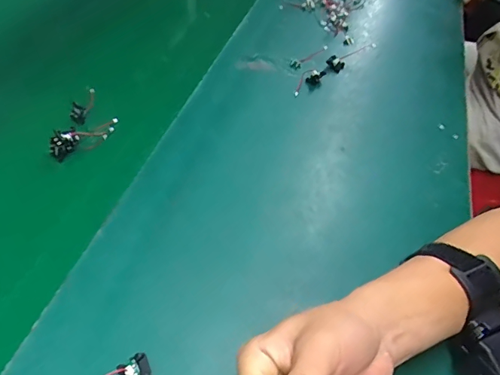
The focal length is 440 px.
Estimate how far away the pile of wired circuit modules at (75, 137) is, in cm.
49.2
